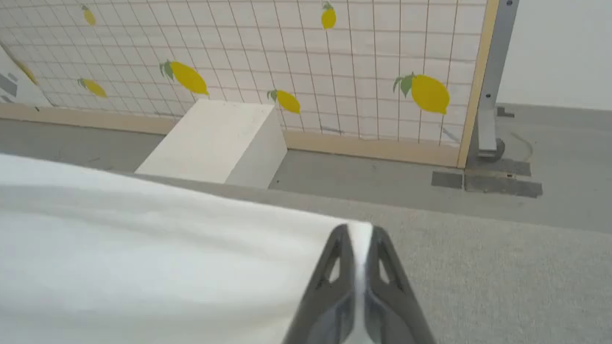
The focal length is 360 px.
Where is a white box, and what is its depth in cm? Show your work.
Pixel: (213, 141)
Endpoints: (167, 135), (286, 149)
Size in pixels = √((286 − 167)² + (149 − 135)²) = 120 px
Physical size ≈ 28.9 cm
Distance from the camera = focal length × physical size ÷ size in pixels = 360 × 28.9 ÷ 120 = 86.7 cm
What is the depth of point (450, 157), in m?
0.87
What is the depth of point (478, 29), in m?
0.64
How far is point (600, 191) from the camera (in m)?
0.80
